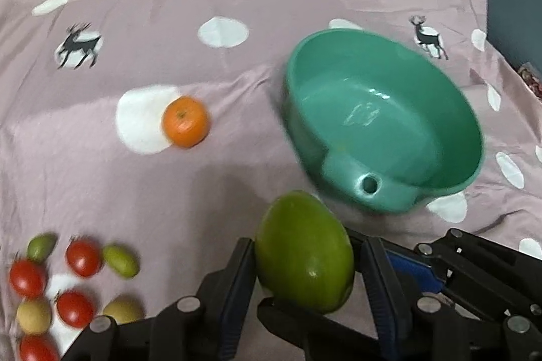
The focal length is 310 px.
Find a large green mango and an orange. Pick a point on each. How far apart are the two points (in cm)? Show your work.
Large green mango: pixel (304, 251), depth ~ 10.3 cm
Orange: pixel (185, 121), depth ~ 24.3 cm
Difference in the image plane ~ 12.6 cm
Depth difference = 24.3 - 10.3 = 14.0 cm
Straight-line distance = sqrt(difference in the image plane**2 + depth difference**2) = sqrt(12.6**2 + 14.0**2) = 18.8 cm
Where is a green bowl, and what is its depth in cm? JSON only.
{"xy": [464, 128], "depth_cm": 30.9}
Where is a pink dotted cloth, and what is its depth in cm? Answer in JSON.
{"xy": [62, 153], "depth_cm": 20.9}
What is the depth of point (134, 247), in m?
0.203
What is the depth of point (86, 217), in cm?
20.0
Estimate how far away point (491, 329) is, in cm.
7.0
